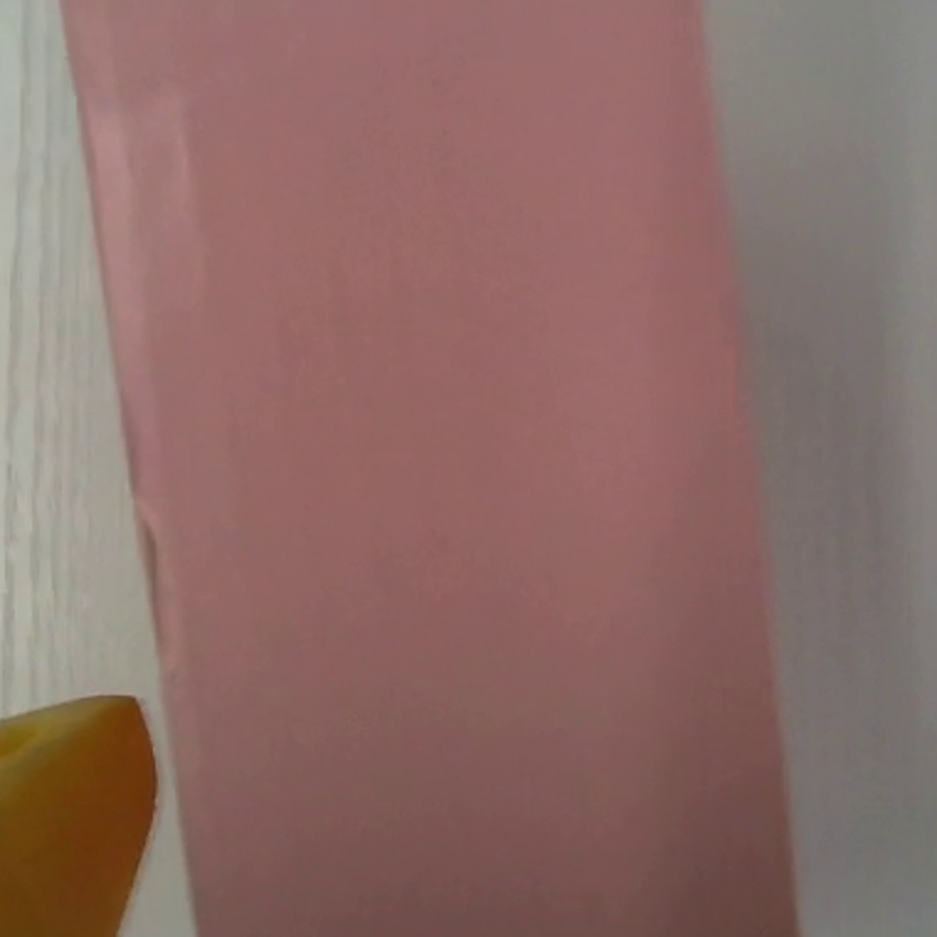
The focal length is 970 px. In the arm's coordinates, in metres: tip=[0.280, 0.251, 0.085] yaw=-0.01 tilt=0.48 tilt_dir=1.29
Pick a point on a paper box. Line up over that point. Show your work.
Paper box: pixel (422, 398)
Where the gripper would land: (583, 736)
Error right in the image: about -0.015 m
Error up in the image: about 0.033 m
Image right, in the arm's axes = (cos(yaw), sin(yaw)) = (cos(-0.01), sin(-0.01)) = (1.000, -0.010)
Image up, in the arm's axes = (-sin(yaw), cos(yaw)) = (0.010, 1.000)
Move = error right * image right + error up * image up = -0.015 * (1.000, -0.010) + 0.033 * (0.010, 1.000) = (-0.015, 0.033) m
Target = tip + move = (0.280, 0.251) + (-0.015, 0.033) = (0.265, 0.284) m
Length of the move = sqrt((-0.015)^2 + 0.033^2) = 0.036 m
Lined up before moving (within 0.02 m)? 0.036 >= 0.02, so no
